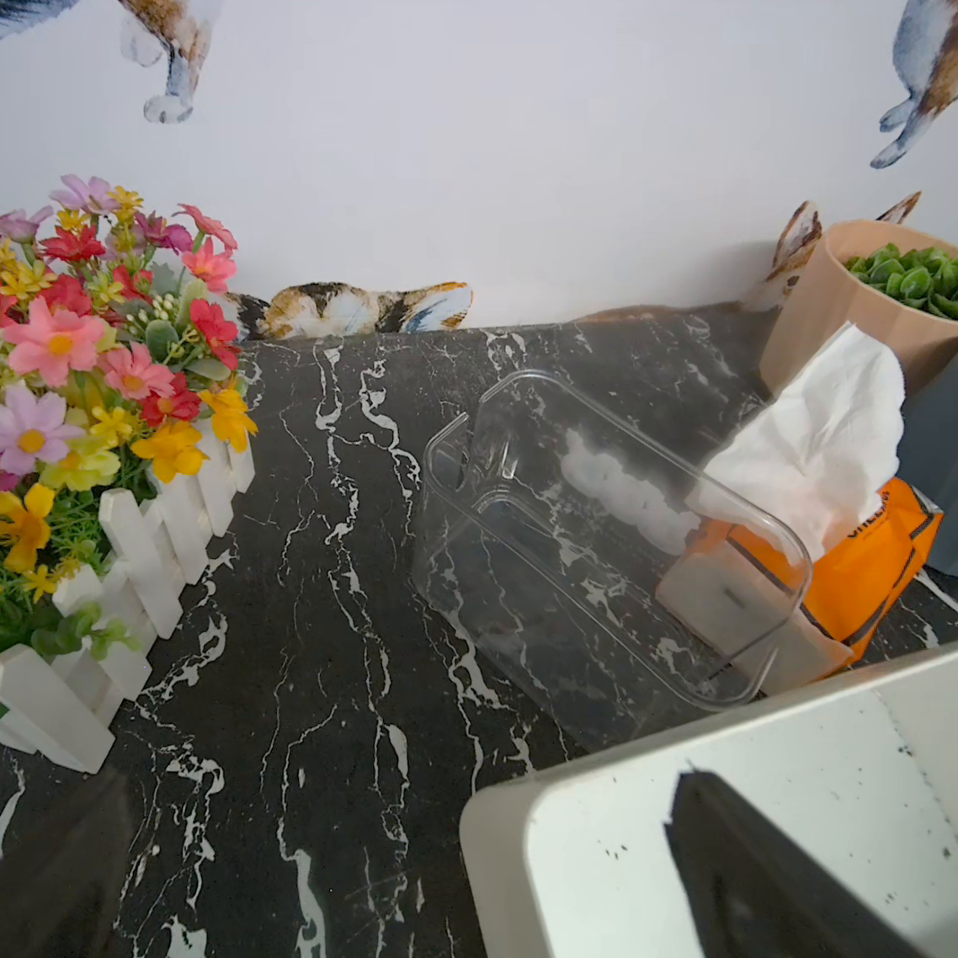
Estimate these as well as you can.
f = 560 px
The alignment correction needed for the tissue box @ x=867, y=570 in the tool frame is 26.0 centimetres to the right and 9.7 centimetres down.
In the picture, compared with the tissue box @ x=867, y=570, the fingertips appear lower.
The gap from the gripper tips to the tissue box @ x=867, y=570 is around 34.3 centimetres.
